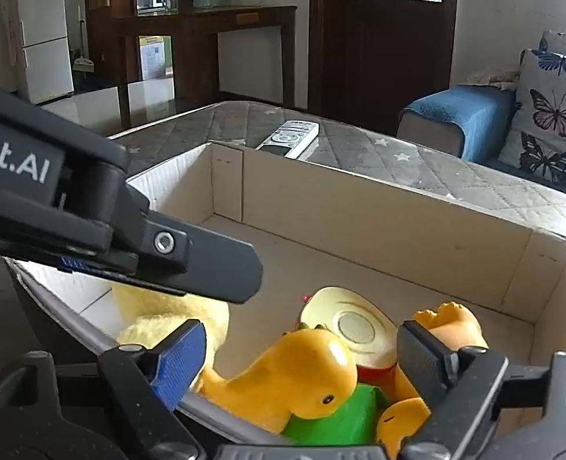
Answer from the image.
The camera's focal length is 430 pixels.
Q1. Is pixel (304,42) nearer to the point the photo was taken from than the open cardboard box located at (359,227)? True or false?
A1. False.

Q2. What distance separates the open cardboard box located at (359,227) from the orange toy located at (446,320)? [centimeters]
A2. 11.2

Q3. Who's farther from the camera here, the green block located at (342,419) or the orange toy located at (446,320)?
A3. orange toy

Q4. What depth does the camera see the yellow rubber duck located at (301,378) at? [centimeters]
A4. 15.4

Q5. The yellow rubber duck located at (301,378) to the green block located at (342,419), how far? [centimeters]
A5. 3.0

